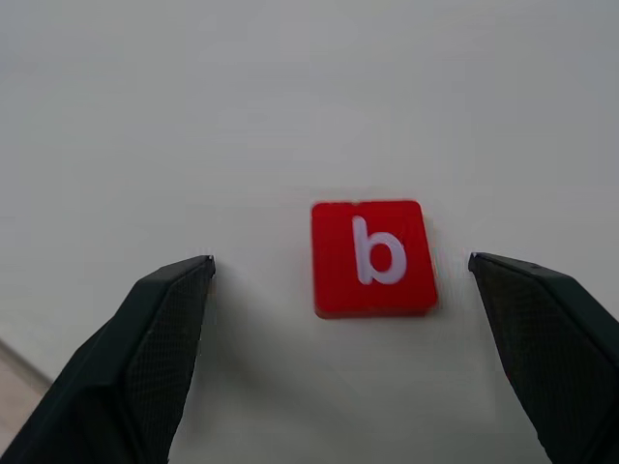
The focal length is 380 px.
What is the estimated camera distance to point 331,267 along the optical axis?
96 millimetres

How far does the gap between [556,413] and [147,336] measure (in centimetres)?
7.3

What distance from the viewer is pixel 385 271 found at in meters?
0.096

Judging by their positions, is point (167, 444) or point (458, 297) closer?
point (167, 444)

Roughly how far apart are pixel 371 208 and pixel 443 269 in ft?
0.089

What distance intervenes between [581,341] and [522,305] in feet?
0.056

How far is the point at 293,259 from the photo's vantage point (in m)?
0.107

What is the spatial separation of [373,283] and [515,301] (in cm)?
3.1

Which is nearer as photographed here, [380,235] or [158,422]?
[158,422]

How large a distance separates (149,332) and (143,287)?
0.012m

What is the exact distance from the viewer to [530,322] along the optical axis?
2.96 inches

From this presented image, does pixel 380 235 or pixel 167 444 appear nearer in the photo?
pixel 167 444

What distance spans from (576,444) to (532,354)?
0.016 meters

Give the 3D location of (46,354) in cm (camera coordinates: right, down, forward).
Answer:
(-6.6, 3.1, 9.7)

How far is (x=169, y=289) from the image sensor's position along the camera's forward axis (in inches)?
2.87

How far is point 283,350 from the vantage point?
3.79 inches

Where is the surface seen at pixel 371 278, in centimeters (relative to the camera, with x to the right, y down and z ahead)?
(1.7, 1.2, 9.5)

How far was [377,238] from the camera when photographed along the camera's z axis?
9.9 cm

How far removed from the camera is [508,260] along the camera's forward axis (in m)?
0.090

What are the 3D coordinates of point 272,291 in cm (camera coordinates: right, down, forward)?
(-0.9, 1.6, 10.3)

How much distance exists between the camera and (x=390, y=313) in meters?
0.097
